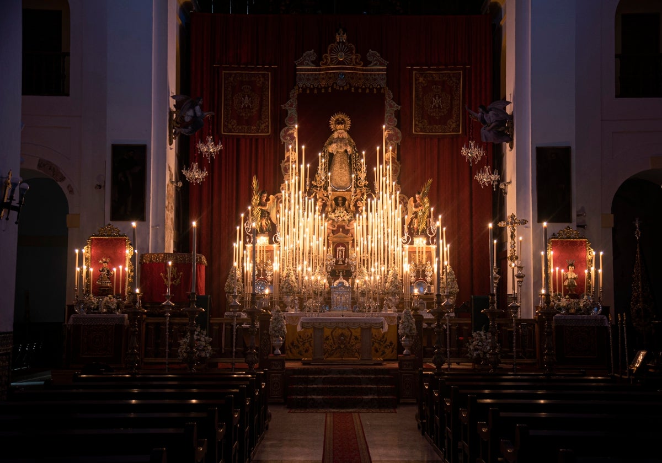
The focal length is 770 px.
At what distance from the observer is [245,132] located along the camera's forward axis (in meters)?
17.6

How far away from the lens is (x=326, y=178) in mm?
17016

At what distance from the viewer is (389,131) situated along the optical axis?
1758 centimetres

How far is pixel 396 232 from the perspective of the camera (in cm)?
1591

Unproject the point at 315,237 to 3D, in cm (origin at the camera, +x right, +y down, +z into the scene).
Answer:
(-31, 12, 1504)

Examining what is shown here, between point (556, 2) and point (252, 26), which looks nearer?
point (556, 2)

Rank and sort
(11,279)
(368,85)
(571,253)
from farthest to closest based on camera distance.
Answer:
(368,85) > (571,253) > (11,279)

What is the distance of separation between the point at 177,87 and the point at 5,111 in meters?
8.71

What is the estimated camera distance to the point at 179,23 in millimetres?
17375

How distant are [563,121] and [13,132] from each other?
10002mm

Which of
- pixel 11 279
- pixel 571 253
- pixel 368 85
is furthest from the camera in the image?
pixel 368 85

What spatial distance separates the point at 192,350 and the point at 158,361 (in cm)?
346

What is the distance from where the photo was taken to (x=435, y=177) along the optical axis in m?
17.5

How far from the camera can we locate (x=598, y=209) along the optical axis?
14.9m

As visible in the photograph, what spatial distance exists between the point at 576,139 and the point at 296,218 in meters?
5.66

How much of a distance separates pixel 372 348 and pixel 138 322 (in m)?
4.23

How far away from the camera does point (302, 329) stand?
1277 cm

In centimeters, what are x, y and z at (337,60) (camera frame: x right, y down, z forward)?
(14, -383, 1736)

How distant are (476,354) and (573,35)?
309 inches

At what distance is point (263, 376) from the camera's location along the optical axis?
9094mm

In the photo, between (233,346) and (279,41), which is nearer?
(233,346)

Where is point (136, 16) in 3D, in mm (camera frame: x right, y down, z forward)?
(-3742, -4146, 14906)
